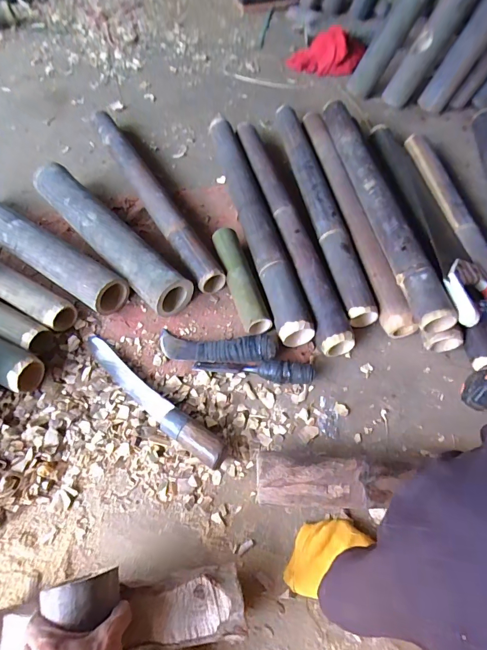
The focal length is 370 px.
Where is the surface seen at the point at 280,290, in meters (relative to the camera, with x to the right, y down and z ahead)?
(0.062, -0.058, 0.622)

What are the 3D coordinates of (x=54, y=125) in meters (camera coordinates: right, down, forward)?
(-0.525, -0.553, 1.025)

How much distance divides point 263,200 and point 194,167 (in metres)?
0.239

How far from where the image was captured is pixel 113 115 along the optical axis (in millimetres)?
1056

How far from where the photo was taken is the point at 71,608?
362mm

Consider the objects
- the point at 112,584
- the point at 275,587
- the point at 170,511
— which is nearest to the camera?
the point at 112,584

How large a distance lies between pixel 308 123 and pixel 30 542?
3.193ft

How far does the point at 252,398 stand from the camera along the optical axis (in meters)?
0.599

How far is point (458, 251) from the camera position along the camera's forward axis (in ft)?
2.153

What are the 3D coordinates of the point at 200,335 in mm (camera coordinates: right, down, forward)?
(-77, 18, 660)

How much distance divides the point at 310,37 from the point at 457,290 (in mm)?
1210

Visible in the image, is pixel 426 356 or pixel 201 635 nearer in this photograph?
pixel 201 635

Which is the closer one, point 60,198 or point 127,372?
point 127,372

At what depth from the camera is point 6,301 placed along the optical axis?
65.6cm

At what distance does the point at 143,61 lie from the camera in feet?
4.167

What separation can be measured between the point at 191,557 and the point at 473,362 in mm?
513

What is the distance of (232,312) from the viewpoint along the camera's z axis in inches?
26.56

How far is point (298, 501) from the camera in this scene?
475 millimetres

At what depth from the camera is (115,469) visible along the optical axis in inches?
21.61

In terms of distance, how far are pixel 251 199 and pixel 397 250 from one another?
0.304 meters

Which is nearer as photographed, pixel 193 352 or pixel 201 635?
pixel 201 635

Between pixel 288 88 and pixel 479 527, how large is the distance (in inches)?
46.43

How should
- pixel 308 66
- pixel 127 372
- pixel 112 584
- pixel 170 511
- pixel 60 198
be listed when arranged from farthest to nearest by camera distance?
pixel 308 66 > pixel 60 198 > pixel 127 372 > pixel 170 511 > pixel 112 584
